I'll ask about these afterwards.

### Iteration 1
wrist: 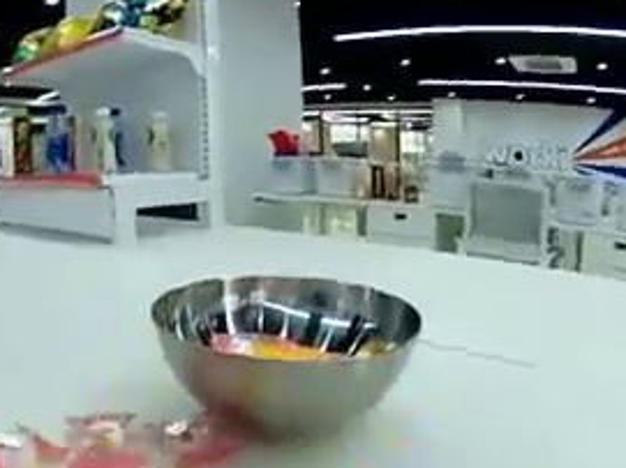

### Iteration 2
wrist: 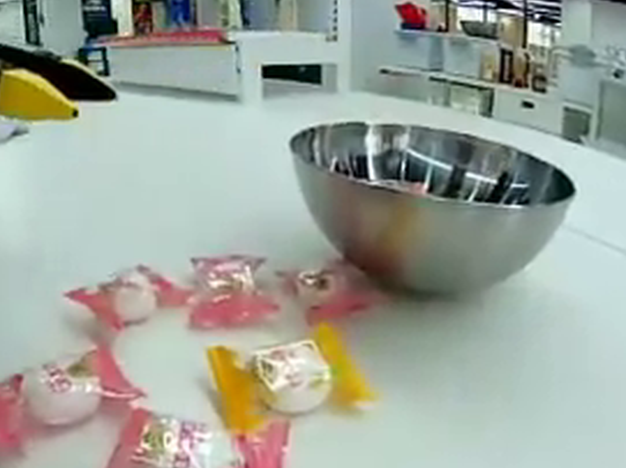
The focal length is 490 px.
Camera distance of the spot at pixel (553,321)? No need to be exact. 0.3 m.
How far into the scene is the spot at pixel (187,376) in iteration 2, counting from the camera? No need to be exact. 0.2 m.
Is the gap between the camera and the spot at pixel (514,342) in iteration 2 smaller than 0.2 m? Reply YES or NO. NO.
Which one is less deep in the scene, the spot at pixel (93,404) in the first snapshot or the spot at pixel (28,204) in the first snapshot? The spot at pixel (93,404) in the first snapshot.
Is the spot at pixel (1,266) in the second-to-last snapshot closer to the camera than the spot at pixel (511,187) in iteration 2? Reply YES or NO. NO.
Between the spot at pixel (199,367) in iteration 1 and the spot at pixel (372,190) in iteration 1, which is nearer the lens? The spot at pixel (199,367) in iteration 1.
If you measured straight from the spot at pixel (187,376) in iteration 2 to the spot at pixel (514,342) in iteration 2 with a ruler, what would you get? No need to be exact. 0.2 m.
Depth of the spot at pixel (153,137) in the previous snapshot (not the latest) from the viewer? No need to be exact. 1.3 m.
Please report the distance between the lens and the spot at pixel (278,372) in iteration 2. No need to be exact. 0.2 m.
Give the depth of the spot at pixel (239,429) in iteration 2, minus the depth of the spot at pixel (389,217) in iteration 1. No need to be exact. -2.4 m.
